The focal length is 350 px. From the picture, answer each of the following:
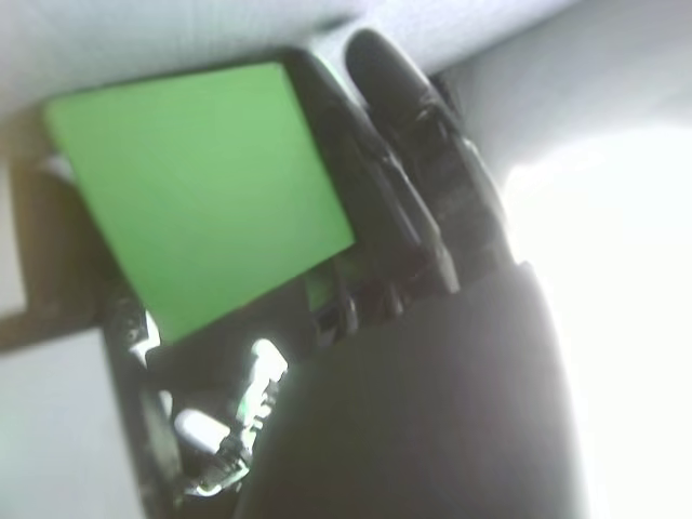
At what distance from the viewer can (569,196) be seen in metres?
0.343

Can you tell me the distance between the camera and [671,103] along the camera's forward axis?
0.236m

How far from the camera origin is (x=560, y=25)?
0.863ft

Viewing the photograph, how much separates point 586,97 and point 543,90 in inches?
1.53

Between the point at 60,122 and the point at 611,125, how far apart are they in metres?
0.336

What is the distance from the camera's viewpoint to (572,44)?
0.265 m

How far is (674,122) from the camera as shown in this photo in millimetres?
242

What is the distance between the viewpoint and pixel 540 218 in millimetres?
386

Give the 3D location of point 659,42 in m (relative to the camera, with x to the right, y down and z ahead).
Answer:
(0.185, -0.150, 0.222)

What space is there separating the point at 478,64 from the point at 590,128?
0.131 meters

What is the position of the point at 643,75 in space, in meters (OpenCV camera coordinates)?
(0.188, -0.138, 0.239)

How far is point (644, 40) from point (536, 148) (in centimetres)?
12.1

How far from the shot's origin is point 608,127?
0.916 ft

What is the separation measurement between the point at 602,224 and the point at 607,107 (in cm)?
10.6

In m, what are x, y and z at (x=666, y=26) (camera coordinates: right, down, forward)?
(0.184, -0.155, 0.214)

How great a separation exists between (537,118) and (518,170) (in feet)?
0.196

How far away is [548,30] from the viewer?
0.893 ft

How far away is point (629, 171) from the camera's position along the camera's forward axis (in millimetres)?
286
